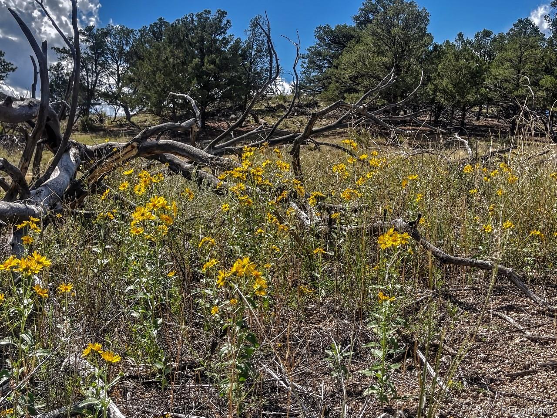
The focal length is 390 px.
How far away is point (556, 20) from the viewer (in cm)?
1905

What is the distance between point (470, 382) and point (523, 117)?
108 inches

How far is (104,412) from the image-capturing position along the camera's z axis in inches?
48.3

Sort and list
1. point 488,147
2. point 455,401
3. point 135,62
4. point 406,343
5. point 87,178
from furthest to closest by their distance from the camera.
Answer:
point 135,62, point 488,147, point 87,178, point 406,343, point 455,401

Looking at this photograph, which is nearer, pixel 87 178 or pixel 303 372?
pixel 303 372

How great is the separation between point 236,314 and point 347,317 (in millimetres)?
797

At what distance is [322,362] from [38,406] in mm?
1180

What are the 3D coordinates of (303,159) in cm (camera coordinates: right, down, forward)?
(41, -80, 622)

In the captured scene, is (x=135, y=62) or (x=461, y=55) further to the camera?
(x=135, y=62)

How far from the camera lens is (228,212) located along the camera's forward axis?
2.72 m

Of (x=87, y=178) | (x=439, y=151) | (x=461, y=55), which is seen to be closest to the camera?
(x=87, y=178)

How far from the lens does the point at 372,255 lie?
2654 mm

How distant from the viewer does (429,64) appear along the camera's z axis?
814 inches

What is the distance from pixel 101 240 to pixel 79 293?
1.33ft

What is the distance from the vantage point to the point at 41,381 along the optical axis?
1660 mm

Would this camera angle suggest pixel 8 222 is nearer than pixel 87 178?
Yes

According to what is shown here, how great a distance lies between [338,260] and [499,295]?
1056 millimetres

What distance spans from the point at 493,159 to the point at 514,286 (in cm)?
259

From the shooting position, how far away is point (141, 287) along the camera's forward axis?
1.98 metres

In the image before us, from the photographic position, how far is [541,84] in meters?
17.2

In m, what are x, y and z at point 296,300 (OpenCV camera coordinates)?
(0.10, 0.53, 2.23)

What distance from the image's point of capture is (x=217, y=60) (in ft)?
69.2

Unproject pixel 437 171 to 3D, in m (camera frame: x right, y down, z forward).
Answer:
(1.60, -0.37, 3.88)
